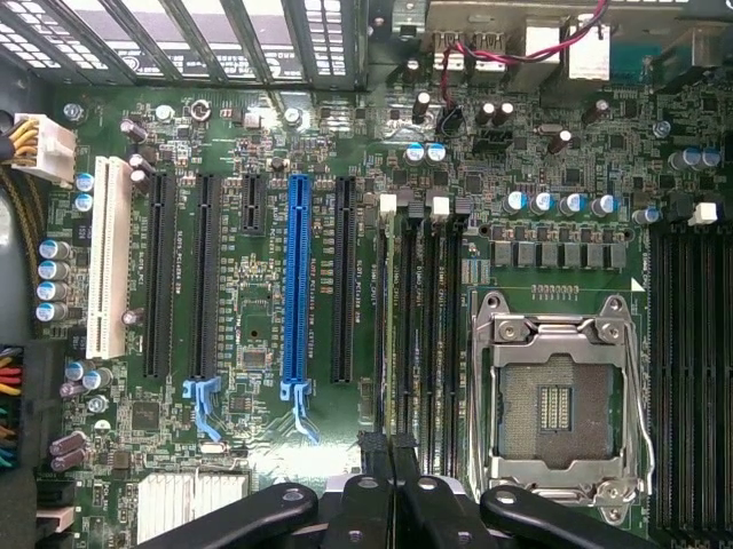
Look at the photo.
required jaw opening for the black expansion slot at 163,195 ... 0.012m
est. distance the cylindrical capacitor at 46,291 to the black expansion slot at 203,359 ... 0.074m
